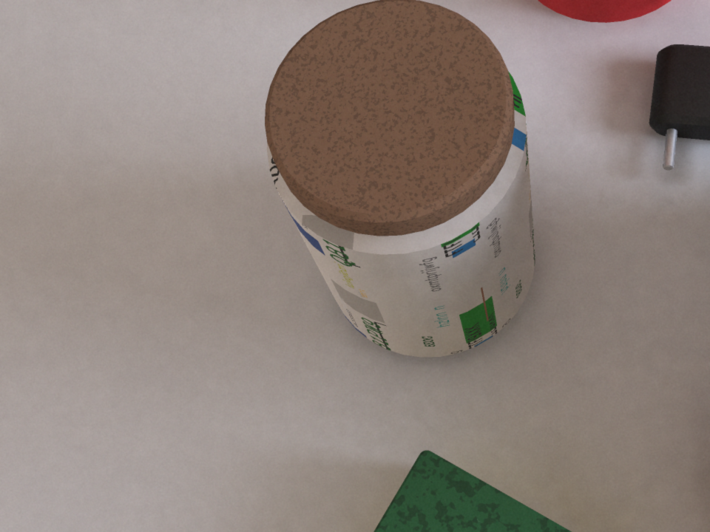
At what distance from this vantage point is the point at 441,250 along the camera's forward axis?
0.40 meters

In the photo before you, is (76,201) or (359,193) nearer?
(359,193)

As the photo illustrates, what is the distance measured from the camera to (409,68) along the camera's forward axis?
1.282 feet

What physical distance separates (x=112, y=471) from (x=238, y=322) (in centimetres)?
8.0

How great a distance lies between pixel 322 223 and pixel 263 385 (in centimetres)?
13.4

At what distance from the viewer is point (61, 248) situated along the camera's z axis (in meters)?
0.55

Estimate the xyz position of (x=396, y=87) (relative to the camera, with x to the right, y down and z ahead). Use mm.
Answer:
(13, -56, 389)

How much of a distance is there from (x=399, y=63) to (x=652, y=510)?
7.85 inches

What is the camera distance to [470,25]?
15.46 inches

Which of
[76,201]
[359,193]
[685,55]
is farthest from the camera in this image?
[76,201]

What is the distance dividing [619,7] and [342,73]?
188mm

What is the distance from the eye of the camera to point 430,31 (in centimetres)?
39.4

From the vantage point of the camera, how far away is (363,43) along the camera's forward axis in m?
0.40

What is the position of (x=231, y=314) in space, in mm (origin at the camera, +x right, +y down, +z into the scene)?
(-52, 20, 523)

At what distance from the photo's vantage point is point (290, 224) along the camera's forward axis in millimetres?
534

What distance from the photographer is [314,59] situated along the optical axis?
397mm

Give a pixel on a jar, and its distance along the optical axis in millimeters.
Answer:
(407,173), 378 millimeters

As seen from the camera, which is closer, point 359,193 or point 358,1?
point 359,193
